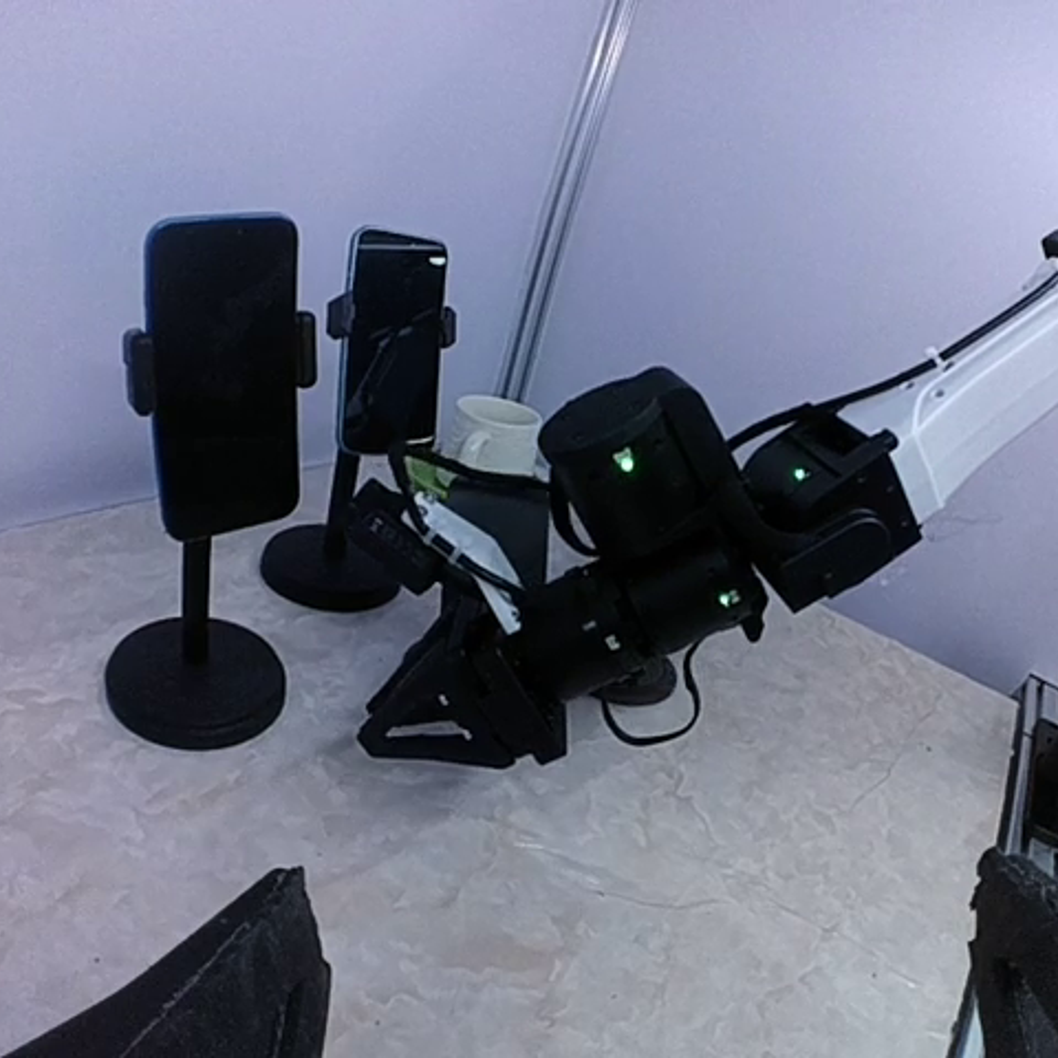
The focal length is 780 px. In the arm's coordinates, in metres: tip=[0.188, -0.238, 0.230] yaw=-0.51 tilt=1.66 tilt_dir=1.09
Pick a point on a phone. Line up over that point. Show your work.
Phone: at (221, 274)
Spot straight below the gripper: below the picture
Error right in the picture ≈ -0.195 m
Error up in the picture ≈ 0.240 m
Picture right, in the arm's axes = (cos(yaw), sin(yaw)) = (cos(-0.51), sin(-0.51)) = (0.873, -0.488)
Picture up, in the arm's axes = (-sin(yaw), cos(yaw)) = (0.488, 0.873)
Move = error right × picture right + error up × picture up = -0.195 × (0.873, -0.488) + 0.240 × (0.488, 0.873) = (-0.053, 0.305) m
New position = tip + move = (0.188, -0.238) + (-0.053, 0.305) = (0.135, 0.067) m
Distance to move = √((-0.053)² + 0.305²) = 0.310 m
Lined up before moving (within 0.02 m)? 0.310 ≥ 0.02, so no
